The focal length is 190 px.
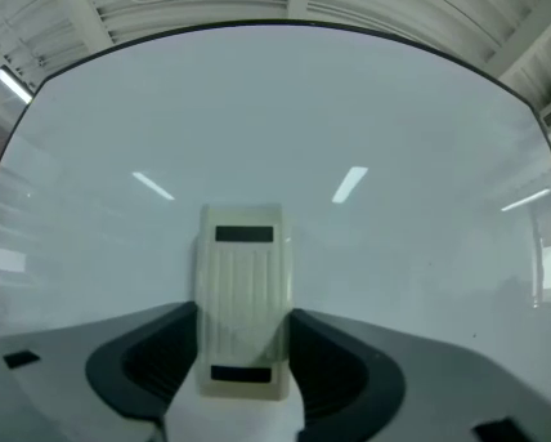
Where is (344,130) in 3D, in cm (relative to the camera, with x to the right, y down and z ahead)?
(7.0, -8.7, 17.9)

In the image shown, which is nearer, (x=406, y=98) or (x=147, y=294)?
(x=147, y=294)

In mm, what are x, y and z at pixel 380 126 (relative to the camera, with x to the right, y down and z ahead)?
(113, -95, 183)

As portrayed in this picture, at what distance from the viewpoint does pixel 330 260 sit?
0.15 m

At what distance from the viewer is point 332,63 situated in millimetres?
205

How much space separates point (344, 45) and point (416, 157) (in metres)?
0.20

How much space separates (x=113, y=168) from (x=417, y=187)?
310mm

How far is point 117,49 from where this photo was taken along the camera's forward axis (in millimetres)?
213

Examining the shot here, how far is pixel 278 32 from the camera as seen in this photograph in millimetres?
221

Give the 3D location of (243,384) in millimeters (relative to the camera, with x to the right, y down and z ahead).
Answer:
(-14, 90, 90)

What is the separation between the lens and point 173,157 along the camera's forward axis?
16.5 centimetres

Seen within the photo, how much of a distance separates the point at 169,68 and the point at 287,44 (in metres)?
0.17

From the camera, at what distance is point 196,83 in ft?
0.62

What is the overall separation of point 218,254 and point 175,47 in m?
0.33

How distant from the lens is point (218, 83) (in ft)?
0.62

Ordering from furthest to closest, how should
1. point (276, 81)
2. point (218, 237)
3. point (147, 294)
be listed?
point (276, 81) → point (147, 294) → point (218, 237)

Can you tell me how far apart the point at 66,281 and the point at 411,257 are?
33.3 cm

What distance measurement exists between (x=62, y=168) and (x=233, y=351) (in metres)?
0.29

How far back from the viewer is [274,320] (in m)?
0.10

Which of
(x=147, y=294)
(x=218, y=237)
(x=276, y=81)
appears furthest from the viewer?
(x=276, y=81)

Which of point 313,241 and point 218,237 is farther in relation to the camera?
point 313,241

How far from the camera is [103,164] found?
16.0 cm

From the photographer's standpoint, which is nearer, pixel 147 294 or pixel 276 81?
pixel 147 294
